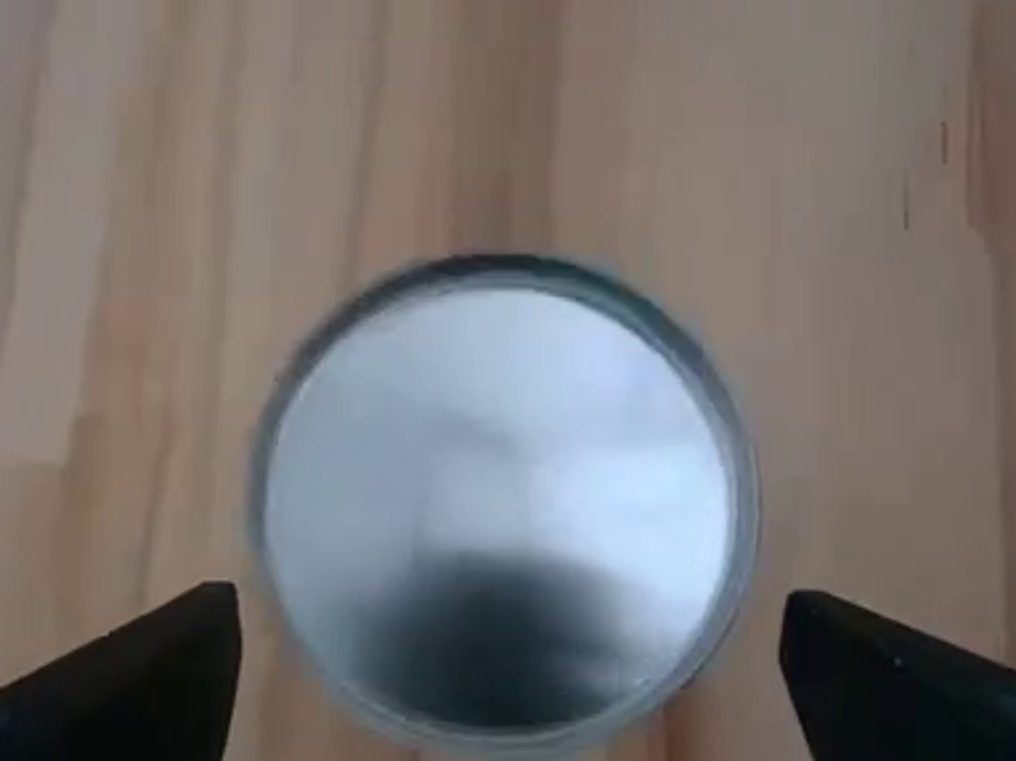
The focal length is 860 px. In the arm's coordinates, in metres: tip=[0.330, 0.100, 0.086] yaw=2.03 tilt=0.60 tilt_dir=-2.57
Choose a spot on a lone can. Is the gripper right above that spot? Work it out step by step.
Lone can: at (502, 491)
Where the gripper would land: (533, 638)
Offset right in the picture: about -0.004 m
Offset up in the picture: about 0.020 m
Picture right, in the arm's axes = (cos(yaw), sin(yaw)) = (cos(2.03), sin(2.03)) = (-0.443, 0.896)
Picture up, in the arm's axes = (-sin(yaw), cos(yaw)) = (-0.896, -0.443)
Move = offset right * picture right + offset up * picture up = -0.004 * (-0.443, 0.896) + 0.020 * (-0.896, -0.443) = (-0.016, -0.012) m
Target = tip + move = (0.330, 0.100) + (-0.016, -0.012) = (0.314, 0.088) m
Length of the move = sqrt((-0.016)^2 + (-0.012)^2) = 0.02000 m
Lined up (within 0.02 m)? 0.02000 >= 0.02, so no
